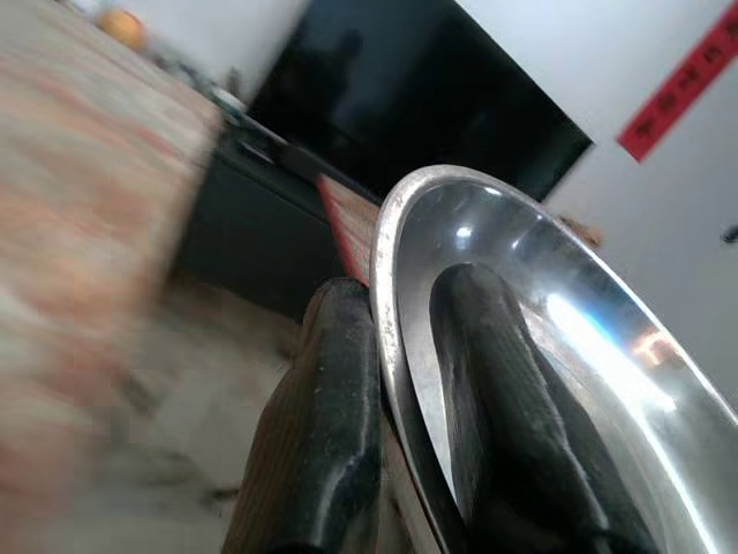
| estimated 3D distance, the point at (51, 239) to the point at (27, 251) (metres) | 0.02 |
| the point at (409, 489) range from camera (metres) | 0.07 |
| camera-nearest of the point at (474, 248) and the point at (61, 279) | point at (474, 248) |
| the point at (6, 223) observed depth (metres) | 0.26 |
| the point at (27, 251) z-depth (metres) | 0.25 |
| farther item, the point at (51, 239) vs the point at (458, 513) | point at (51, 239) |
